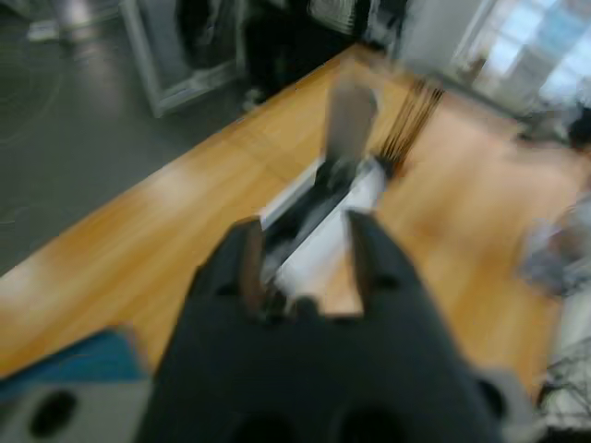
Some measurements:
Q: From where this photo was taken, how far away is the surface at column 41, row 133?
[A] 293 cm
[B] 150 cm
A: B
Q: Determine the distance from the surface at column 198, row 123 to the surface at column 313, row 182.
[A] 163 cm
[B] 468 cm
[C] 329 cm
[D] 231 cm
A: A
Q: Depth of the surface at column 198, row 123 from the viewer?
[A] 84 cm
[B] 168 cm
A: B
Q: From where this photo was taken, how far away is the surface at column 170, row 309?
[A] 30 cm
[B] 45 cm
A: B
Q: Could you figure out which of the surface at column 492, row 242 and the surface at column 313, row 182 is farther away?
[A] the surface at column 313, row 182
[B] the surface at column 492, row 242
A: B
